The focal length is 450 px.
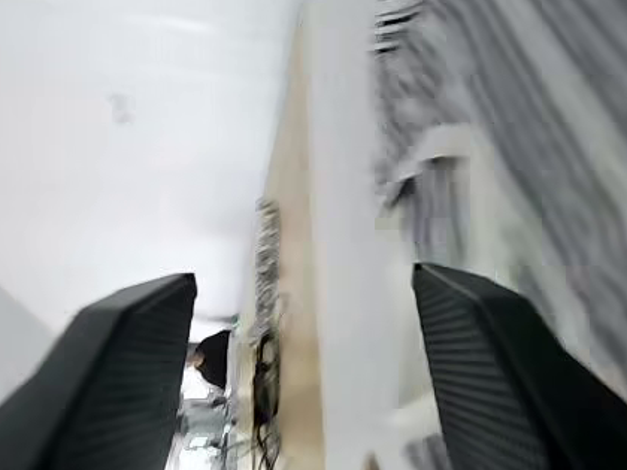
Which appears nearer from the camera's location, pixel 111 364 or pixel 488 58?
pixel 111 364

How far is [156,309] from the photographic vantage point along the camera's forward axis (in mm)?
77

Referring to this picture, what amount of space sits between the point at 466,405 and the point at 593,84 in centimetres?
12.9

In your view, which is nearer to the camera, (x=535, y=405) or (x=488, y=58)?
(x=535, y=405)

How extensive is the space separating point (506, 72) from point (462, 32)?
0.171 ft

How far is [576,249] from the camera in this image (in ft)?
0.508

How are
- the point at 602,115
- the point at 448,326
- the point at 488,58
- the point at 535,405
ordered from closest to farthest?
the point at 535,405
the point at 448,326
the point at 602,115
the point at 488,58

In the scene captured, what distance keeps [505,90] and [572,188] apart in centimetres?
6.1

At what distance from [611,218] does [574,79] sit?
0.171 feet

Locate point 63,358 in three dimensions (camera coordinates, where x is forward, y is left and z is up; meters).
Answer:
(0.060, 0.035, -0.018)

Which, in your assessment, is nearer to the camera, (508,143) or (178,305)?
(178,305)

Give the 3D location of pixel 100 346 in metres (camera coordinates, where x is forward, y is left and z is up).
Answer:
(0.062, 0.031, -0.016)

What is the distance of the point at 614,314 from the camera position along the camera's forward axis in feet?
0.455

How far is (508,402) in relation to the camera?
0.062 metres

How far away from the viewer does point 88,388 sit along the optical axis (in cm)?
5.7

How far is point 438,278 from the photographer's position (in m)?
0.088

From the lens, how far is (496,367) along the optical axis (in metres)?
0.065

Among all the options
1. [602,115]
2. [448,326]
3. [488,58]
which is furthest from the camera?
[488,58]

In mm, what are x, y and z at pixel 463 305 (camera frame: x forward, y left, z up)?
(76, -24, -12)

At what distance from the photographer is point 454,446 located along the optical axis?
0.268 ft

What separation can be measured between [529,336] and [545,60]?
0.147 m

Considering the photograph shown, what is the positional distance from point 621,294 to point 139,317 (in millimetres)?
134

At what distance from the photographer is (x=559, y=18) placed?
17.6 centimetres
